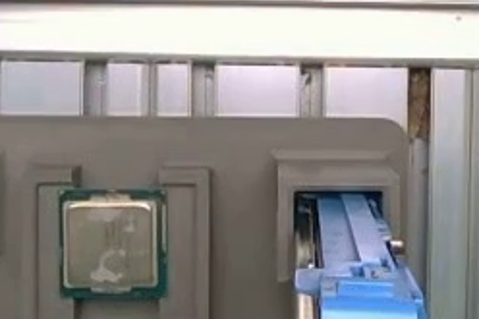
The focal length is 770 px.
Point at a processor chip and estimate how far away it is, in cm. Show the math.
Pixel: (112, 234)
Endpoints: (60, 244), (165, 244)
Span in the image = 165 - 60 = 105 px
Physical span: about 3.6 cm
Depth = focal length * physical span / span in the image = 770 * 3.6 / 105 = 26.4 cm
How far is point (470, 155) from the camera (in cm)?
28.5
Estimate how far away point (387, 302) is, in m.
0.138
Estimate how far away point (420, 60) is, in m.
0.283
